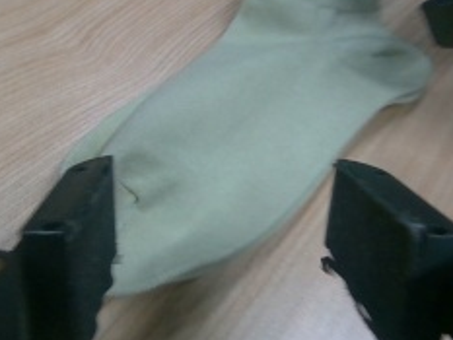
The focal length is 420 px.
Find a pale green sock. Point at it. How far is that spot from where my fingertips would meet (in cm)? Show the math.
Where the fingertips would meet: pixel (220, 205), depth: about 11.4 cm
Pale green sock: pixel (226, 144), depth: about 16.7 cm
Ahead = object depth - fingertip depth = 16.7 - 11.4 = 5.3 cm
Right of the fingertips: about 0.7 cm
Down from the fingertips: about -2.0 cm
Straight-line distance = sqrt(ahead^2 + right^2 + down^2) = sqrt(5.3^2 + 0.7^2 + (-2.0)^2) = 5.7 cm
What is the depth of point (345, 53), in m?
0.194
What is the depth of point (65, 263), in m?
0.071
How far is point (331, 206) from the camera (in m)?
0.099
